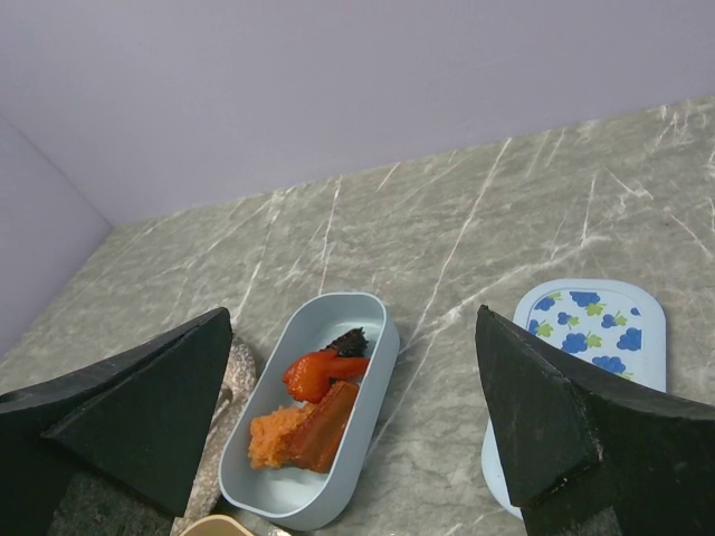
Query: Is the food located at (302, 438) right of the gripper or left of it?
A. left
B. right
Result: A
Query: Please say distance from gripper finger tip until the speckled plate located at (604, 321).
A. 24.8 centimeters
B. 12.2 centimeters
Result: A
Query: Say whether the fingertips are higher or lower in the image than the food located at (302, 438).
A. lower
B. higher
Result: B
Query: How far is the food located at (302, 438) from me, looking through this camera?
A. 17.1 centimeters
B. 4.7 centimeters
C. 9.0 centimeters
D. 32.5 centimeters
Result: D
